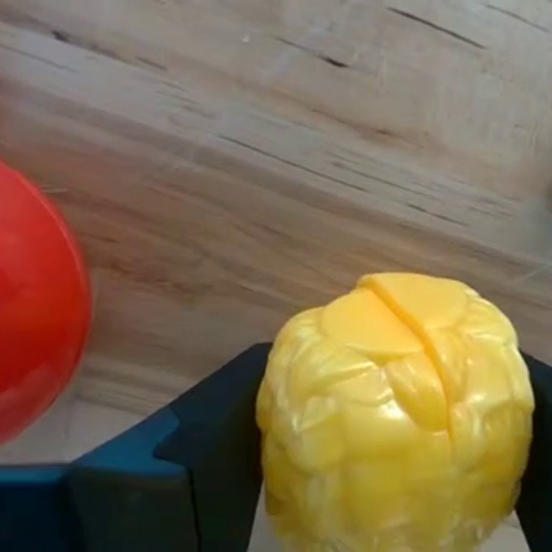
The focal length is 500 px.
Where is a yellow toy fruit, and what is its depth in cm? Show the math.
Pixel: (394, 399)
Edge pixels: (258, 412), (531, 412)
Size in pixels = 531 - 258 = 273 px
Real size: about 4.4 cm
Depth = focal length * real size / size in pixels = 500 * 4.4 / 273 = 8.1 cm
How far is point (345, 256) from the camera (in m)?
0.10
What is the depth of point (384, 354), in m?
0.08
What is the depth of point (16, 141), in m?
0.10
